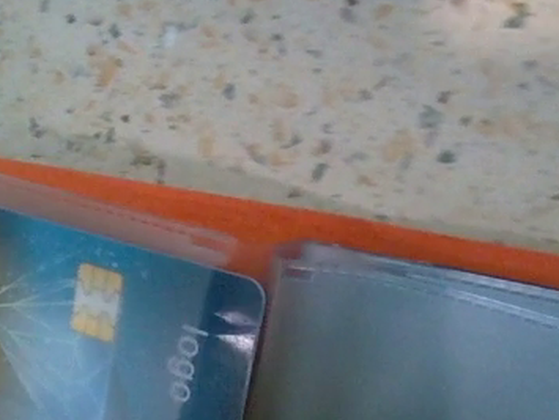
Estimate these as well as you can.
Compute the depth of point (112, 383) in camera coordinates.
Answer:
Around 10.2 cm
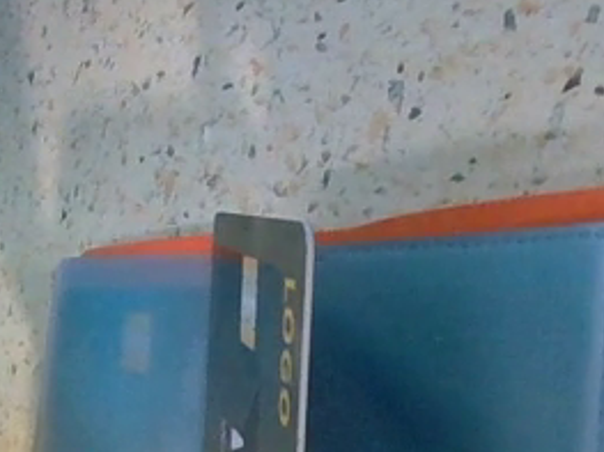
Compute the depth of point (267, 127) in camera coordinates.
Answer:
Around 16.5 cm
